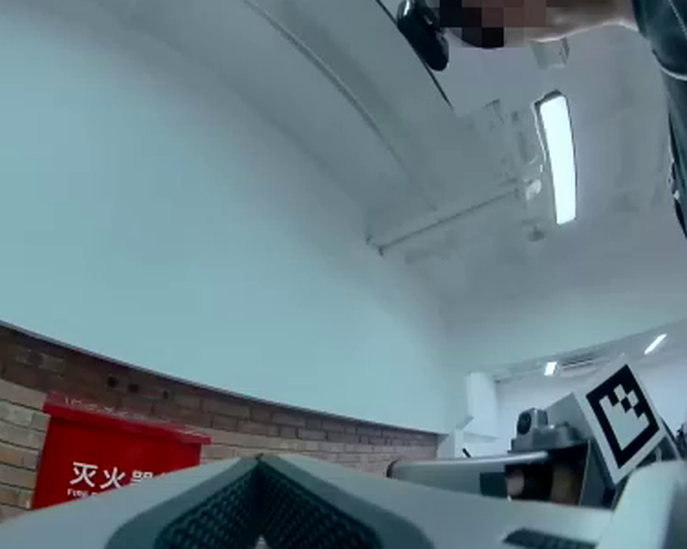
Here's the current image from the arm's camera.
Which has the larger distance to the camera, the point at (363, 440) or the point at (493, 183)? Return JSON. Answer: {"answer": "point at (493, 183)"}
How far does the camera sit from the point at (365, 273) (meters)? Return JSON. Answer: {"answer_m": 2.07}
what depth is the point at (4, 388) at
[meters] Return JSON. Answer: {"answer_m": 0.33}
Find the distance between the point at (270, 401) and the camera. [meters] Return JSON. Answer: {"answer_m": 0.98}
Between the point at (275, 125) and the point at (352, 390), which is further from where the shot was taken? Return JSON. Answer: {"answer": "point at (275, 125)"}
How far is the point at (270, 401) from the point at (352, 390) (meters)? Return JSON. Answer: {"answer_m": 0.62}
